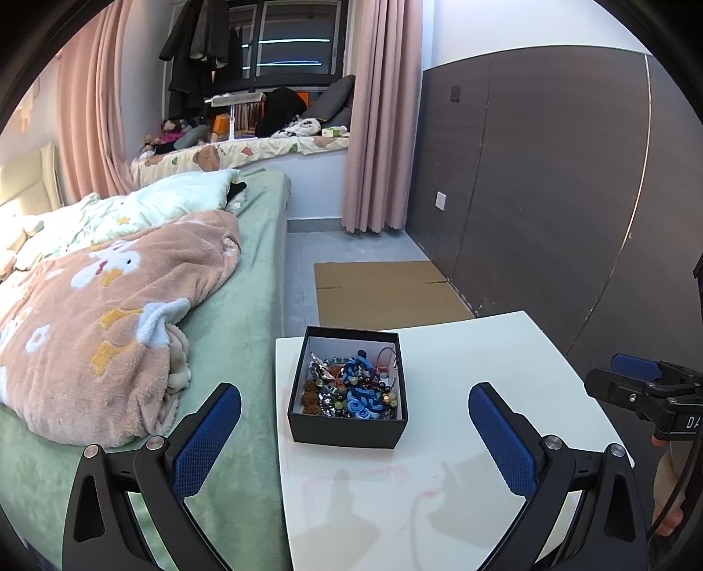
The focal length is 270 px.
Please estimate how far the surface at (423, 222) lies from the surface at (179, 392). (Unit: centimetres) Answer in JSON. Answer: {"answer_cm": 158.4}
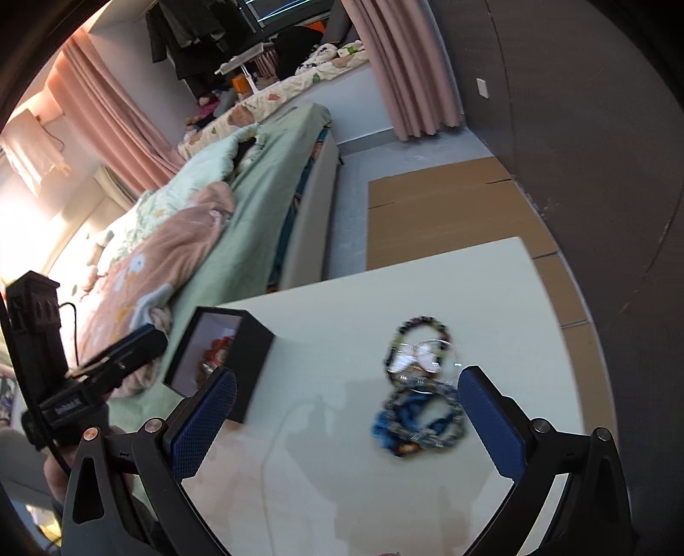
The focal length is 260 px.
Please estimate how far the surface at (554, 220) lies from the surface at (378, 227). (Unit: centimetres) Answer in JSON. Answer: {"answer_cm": 67.8}
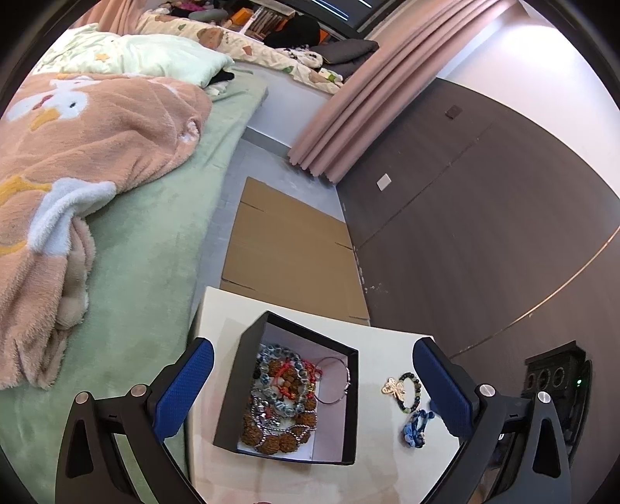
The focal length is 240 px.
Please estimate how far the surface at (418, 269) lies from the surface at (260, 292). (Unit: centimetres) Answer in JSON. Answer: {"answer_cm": 64.4}
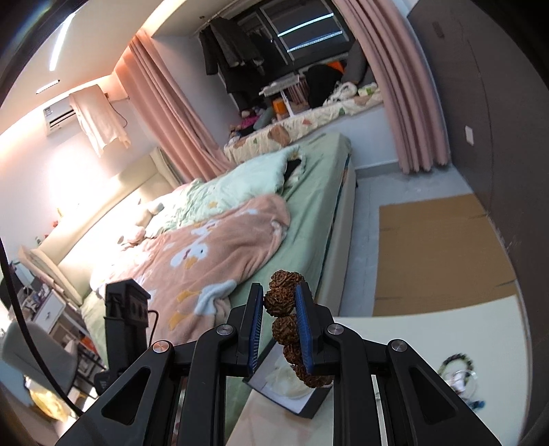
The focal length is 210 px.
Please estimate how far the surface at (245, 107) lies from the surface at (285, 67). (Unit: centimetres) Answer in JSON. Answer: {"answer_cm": 76.0}
